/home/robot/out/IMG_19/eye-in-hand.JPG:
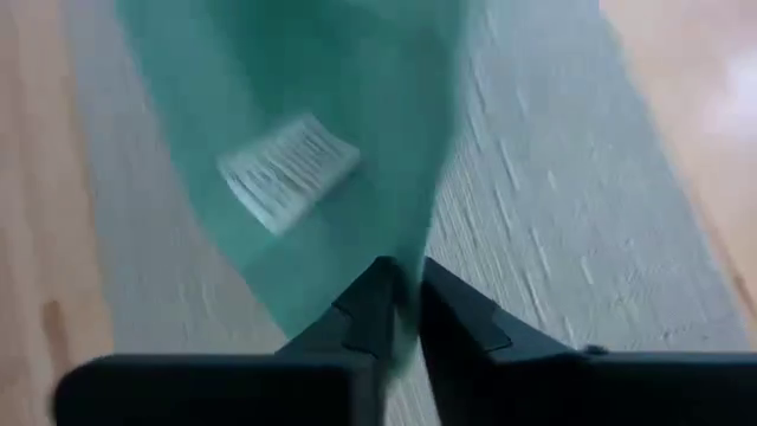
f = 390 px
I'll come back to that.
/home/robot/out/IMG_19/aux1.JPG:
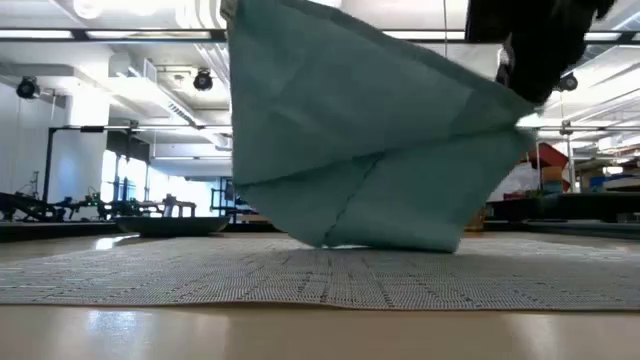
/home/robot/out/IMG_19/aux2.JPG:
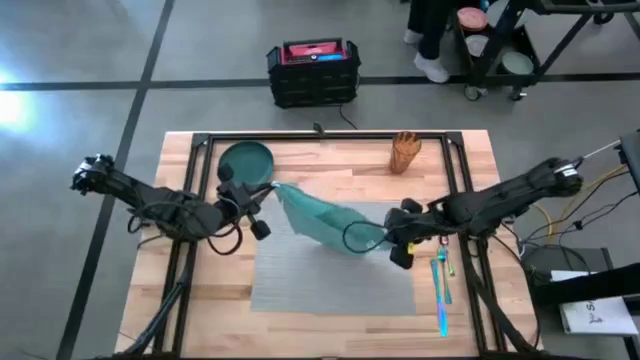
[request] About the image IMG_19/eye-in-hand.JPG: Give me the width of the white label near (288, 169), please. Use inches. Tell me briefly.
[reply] The real width of the white label near (288, 169) is roughly 2.7 inches.
